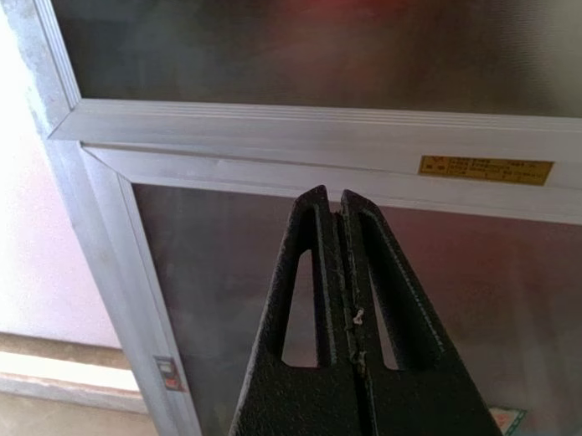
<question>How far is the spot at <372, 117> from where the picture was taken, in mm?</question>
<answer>Approximately 368 mm.</answer>
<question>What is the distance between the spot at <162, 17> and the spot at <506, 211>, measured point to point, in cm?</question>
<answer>Roughly 28 cm in a straight line.</answer>
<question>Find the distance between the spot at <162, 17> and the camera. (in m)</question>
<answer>About 0.34 m from the camera.</answer>
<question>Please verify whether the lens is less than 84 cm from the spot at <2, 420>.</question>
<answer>No</answer>
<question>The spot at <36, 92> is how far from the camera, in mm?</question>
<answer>The spot at <36, 92> sits about 401 mm away.</answer>
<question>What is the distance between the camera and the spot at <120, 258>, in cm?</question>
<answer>Estimated at 53 cm.</answer>
